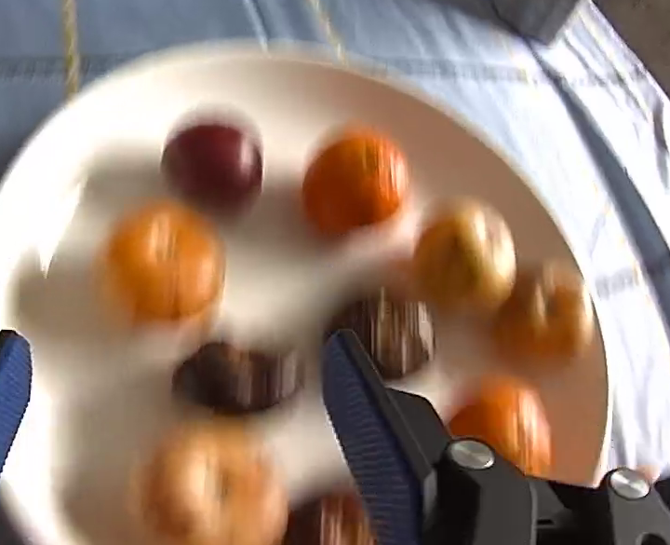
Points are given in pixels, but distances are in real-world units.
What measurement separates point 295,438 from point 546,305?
116mm

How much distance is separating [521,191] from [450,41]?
0.161 meters

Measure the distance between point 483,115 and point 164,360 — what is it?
9.93 inches

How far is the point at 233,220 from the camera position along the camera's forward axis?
0.230m

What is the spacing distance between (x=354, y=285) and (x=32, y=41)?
204 mm

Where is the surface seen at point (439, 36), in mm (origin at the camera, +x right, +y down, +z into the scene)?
(80, -159, 374)

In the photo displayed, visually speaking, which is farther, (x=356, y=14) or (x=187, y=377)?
(x=356, y=14)

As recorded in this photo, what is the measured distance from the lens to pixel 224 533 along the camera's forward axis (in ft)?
0.469

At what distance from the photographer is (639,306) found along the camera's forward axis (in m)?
0.319

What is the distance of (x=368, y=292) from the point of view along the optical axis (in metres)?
0.217

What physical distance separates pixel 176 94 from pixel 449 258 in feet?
0.427

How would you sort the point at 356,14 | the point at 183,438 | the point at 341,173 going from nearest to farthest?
1. the point at 183,438
2. the point at 341,173
3. the point at 356,14

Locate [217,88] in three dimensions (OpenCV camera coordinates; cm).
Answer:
(-5.0, -8.0, 23.6)

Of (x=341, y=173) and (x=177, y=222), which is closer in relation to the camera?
(x=177, y=222)

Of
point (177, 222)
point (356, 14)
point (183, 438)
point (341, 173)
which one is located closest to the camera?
point (183, 438)

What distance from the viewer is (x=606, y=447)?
213 mm

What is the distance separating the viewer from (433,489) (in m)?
0.079

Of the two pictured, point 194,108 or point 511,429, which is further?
point 194,108

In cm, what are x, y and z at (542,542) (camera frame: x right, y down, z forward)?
(3.4, 4.1, 7.7)

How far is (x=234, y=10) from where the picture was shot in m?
0.313

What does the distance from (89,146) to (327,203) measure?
0.094m

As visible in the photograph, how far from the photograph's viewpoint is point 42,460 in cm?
14.5

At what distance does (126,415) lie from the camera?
0.578 feet
